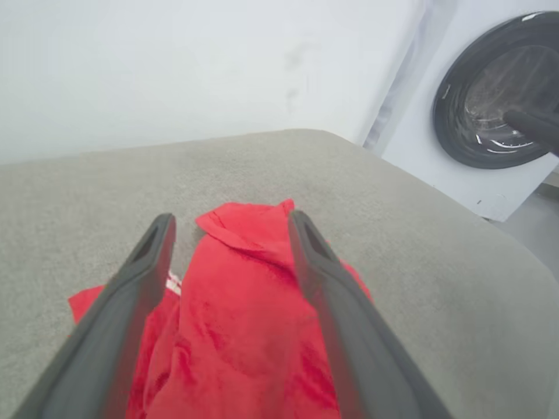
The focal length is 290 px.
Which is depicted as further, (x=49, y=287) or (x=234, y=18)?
(x=234, y=18)

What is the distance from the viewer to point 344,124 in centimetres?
99.7

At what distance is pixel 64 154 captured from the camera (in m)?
0.477

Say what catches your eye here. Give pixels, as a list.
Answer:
- white washing machine (509,93)

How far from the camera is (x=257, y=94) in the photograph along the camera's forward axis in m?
0.690

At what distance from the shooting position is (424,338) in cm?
26.2

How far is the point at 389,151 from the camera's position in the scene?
104.2 centimetres

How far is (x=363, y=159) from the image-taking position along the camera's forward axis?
549 mm

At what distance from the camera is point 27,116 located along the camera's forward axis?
40.7 cm

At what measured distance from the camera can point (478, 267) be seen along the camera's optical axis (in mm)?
371

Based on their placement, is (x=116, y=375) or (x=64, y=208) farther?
(x=64, y=208)

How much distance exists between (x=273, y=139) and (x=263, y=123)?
0.260 m

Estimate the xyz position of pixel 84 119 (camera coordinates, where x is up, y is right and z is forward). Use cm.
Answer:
(16.3, -35.2, 46.8)

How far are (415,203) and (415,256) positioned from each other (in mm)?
133

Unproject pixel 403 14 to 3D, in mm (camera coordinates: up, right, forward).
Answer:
(558, 354, 826)

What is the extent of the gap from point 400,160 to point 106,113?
3.090 ft

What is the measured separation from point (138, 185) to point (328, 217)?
0.222 meters

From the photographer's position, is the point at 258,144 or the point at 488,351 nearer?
the point at 488,351
